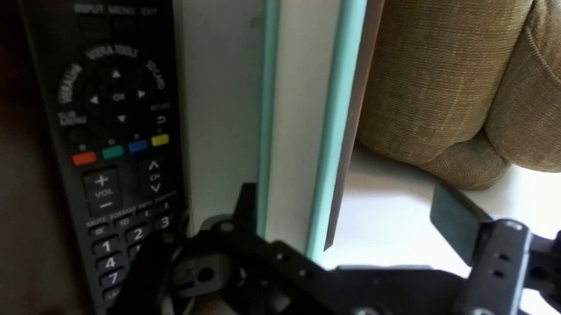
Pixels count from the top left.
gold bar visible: no
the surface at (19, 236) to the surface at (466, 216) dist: 193 mm
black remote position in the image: (118, 153)
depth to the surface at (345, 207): 493 mm
